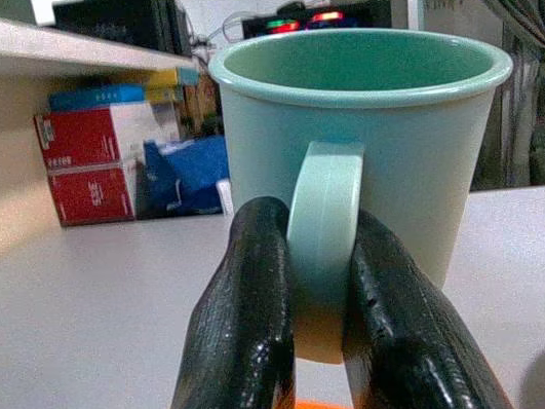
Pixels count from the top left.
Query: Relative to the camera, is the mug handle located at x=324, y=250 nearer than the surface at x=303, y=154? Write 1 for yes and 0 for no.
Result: 1
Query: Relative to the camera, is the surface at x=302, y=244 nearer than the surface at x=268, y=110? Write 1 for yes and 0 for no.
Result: 1
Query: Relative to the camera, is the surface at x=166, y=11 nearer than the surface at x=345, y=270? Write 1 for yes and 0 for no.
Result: 0
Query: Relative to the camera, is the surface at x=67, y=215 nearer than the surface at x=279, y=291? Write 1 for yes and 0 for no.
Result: 0
